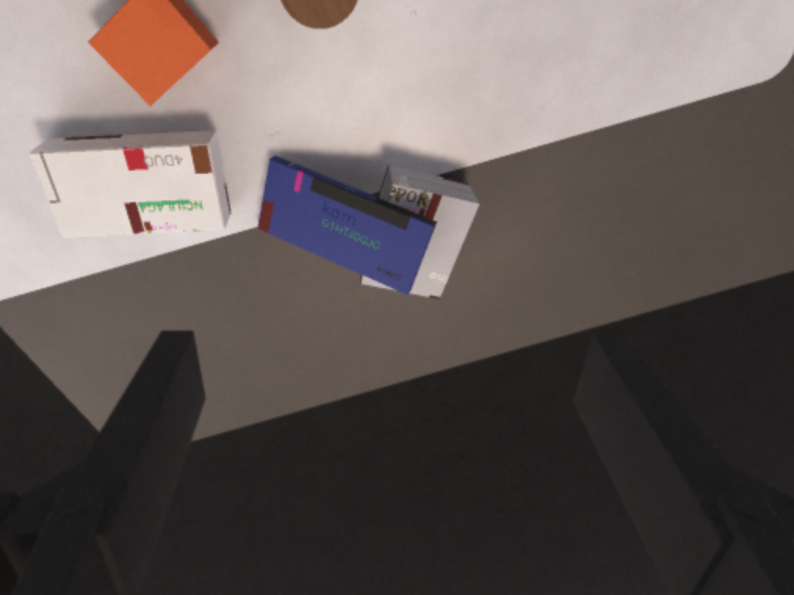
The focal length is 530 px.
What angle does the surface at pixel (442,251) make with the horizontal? 0 deg
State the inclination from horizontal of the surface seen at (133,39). 0 deg
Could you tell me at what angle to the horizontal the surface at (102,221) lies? 0 deg
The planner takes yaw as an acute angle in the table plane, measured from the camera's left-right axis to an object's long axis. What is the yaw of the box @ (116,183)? 0 deg
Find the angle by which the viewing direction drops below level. 54 deg
